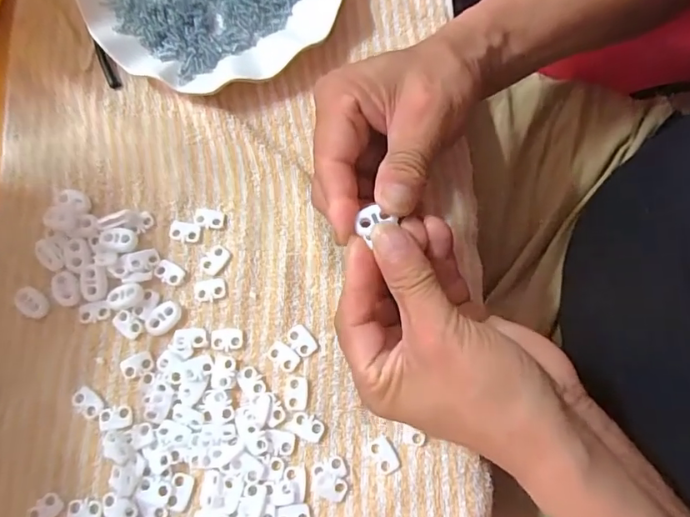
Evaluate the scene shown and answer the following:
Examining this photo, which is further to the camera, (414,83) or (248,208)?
(248,208)

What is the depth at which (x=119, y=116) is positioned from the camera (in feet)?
1.099

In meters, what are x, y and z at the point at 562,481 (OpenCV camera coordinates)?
(0.090, 0.093, 0.206)

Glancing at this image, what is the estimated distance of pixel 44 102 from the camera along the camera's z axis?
341mm

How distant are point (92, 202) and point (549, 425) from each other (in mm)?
291

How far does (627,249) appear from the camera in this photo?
1.190ft

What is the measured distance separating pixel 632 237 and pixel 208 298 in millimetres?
304

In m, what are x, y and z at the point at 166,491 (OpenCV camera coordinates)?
(-0.096, 0.126, 0.267)

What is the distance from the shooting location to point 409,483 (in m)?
0.269

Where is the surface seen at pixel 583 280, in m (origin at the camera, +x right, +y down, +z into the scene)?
(0.177, 0.016, 0.366)

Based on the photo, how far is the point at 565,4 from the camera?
0.977 feet

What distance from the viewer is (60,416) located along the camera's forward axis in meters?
0.283

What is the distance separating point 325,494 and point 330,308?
10.2cm

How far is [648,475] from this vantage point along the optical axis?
0.222 m

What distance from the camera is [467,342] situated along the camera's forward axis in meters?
0.214

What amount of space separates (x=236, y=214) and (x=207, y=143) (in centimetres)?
5.6

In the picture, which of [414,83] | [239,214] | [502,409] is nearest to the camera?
[502,409]

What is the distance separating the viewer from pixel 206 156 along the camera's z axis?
330 mm

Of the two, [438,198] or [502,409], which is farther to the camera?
[438,198]

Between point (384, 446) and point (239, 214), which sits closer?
point (384, 446)

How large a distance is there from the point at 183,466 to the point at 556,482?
0.190 metres

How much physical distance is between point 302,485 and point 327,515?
2.0 centimetres

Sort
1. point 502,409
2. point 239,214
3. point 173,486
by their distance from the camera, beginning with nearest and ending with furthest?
point 502,409
point 173,486
point 239,214
